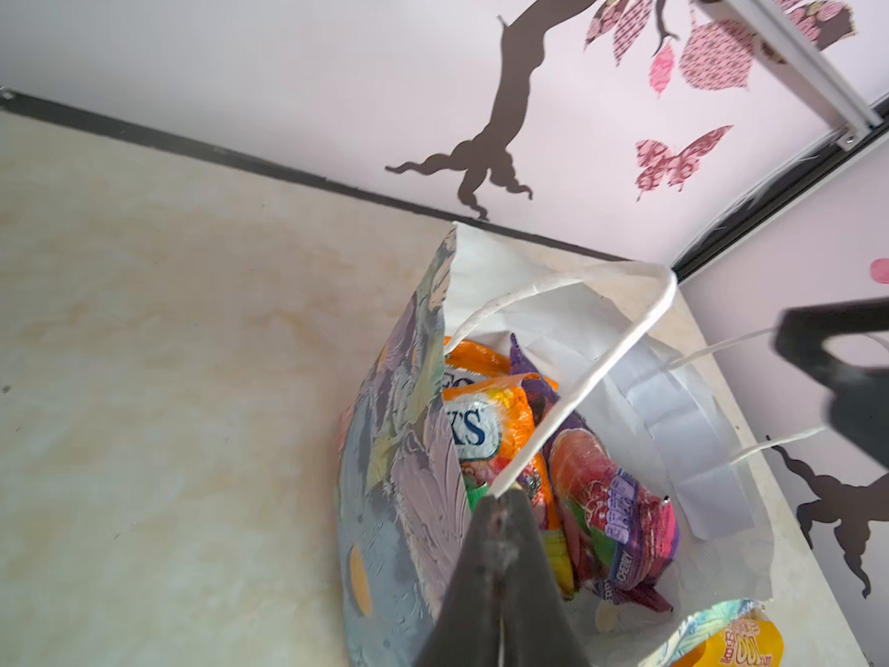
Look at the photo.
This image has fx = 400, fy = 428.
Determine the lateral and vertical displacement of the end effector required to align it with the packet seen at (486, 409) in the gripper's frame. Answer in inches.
left by 0.2 inches and down by 3.0 inches
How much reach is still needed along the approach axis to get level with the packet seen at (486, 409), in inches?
roughly 4.7 inches
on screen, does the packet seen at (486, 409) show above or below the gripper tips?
above
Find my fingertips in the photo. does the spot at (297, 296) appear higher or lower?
higher
